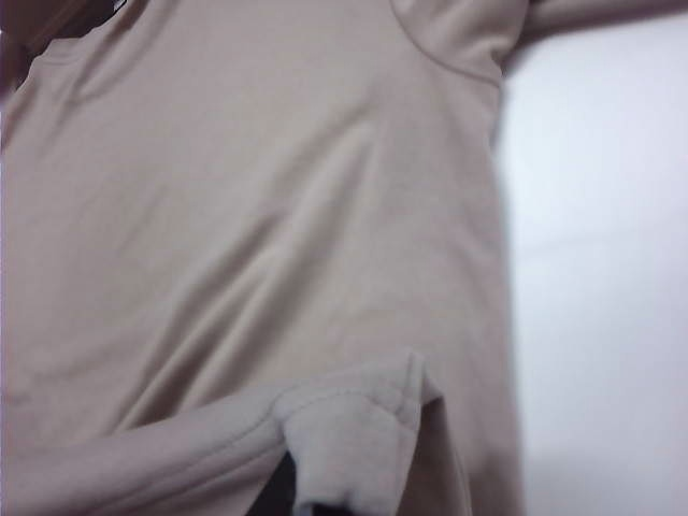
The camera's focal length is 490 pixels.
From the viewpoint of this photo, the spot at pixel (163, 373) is 0.282 meters away.
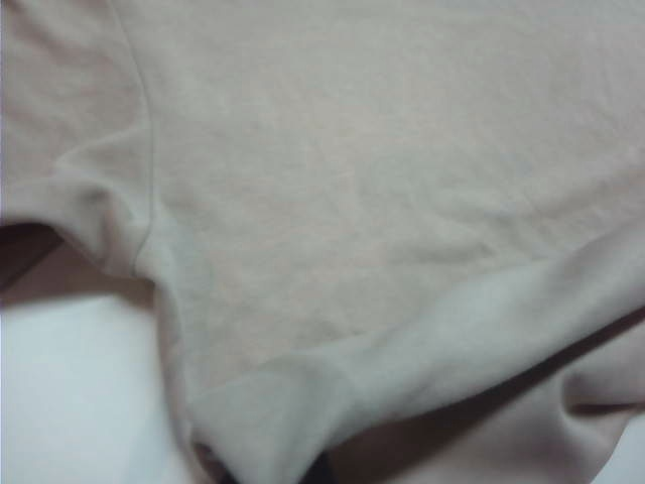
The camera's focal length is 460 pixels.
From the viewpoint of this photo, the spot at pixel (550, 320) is 0.212 meters away.
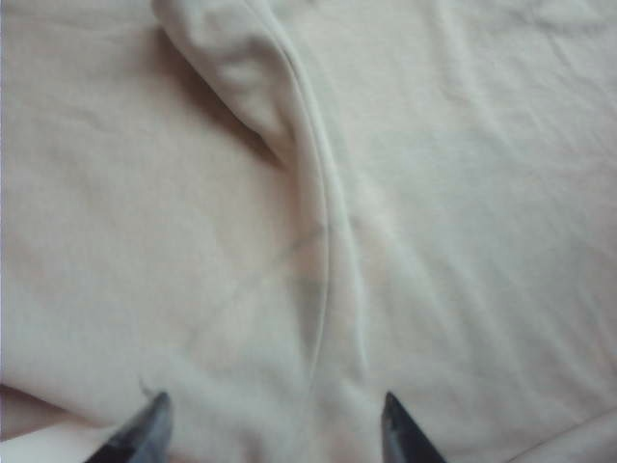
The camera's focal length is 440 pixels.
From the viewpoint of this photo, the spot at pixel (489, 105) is 0.246 meters away.
